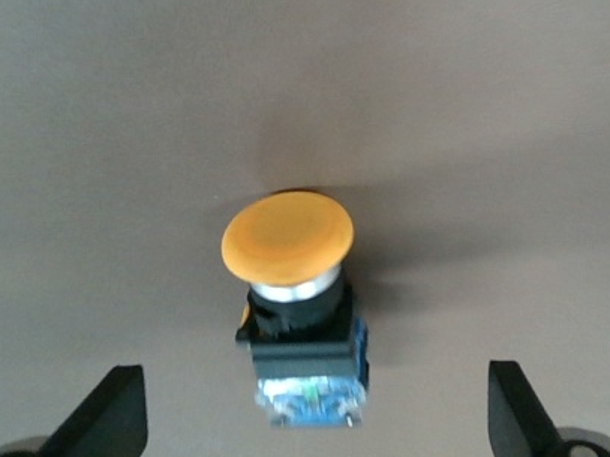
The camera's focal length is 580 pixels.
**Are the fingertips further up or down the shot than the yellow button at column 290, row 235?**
down

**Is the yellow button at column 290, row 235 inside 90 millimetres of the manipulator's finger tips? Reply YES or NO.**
YES

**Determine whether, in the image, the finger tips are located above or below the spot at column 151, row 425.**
above

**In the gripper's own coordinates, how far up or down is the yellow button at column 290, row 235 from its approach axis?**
up 38 millimetres

